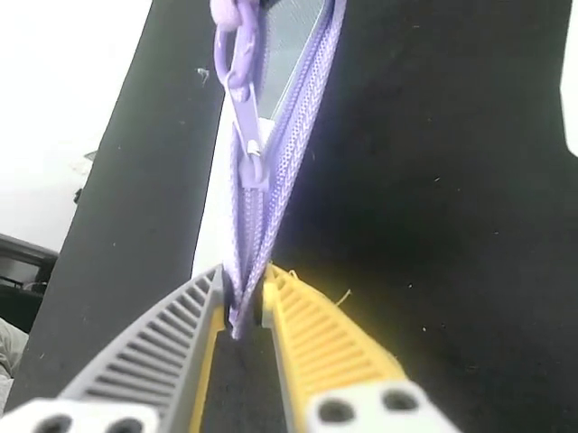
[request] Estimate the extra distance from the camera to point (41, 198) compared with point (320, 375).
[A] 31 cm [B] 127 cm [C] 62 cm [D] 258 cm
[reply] B
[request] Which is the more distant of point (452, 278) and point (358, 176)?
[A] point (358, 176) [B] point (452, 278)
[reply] A
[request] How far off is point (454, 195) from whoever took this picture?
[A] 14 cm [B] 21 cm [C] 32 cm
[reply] B
